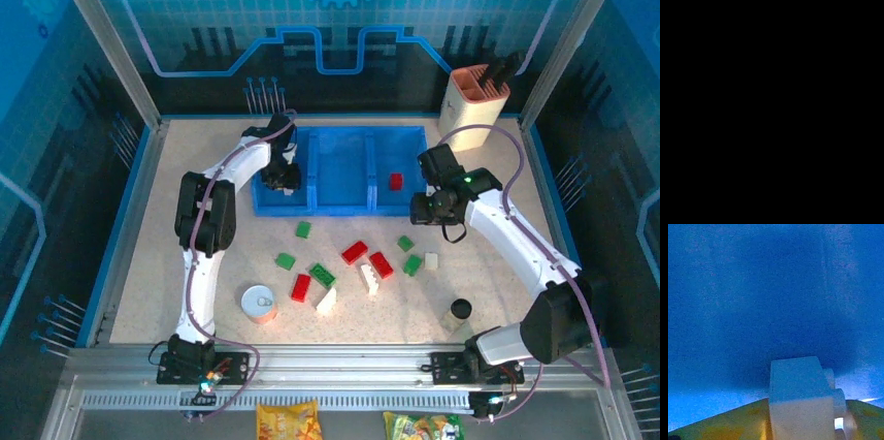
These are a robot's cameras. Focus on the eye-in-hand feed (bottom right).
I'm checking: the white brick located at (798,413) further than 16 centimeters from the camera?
no
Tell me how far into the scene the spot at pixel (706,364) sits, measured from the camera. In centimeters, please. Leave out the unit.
10.4
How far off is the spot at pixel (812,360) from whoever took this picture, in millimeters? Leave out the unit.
97
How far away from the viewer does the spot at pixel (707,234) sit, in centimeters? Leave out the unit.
8.9
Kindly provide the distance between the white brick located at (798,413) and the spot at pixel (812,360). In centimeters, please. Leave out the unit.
2.9
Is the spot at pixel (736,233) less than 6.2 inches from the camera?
yes
